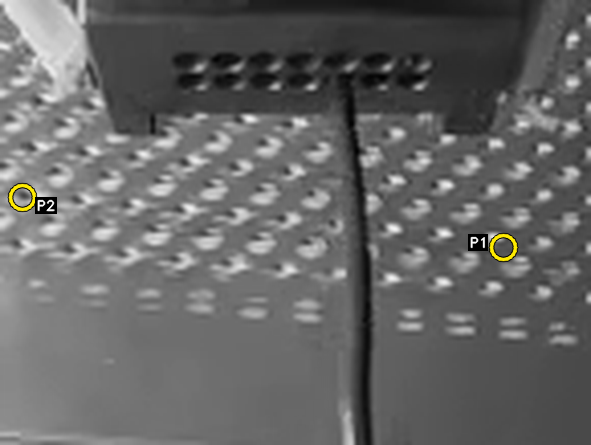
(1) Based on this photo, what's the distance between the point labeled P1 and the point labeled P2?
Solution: 0.188 metres.
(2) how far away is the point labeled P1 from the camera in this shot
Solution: 0.480 metres.
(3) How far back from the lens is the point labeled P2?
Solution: 0.477 metres.
